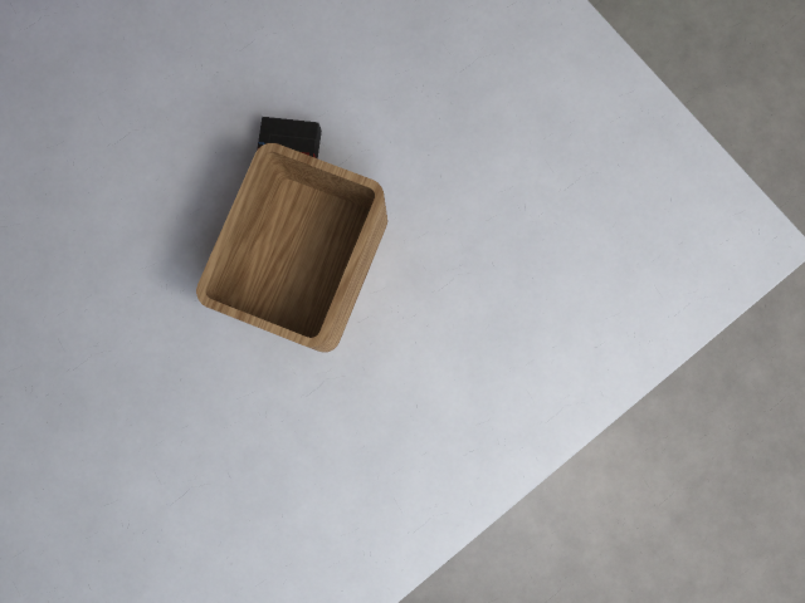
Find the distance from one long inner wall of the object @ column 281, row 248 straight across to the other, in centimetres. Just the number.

11

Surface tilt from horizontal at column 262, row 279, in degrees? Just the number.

0

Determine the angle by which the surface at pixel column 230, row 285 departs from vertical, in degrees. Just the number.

1

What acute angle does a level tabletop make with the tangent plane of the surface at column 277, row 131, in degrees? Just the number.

0

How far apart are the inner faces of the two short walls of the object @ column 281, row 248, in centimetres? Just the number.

14

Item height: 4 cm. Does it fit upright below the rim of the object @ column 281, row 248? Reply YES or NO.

YES

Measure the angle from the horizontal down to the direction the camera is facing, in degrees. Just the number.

82

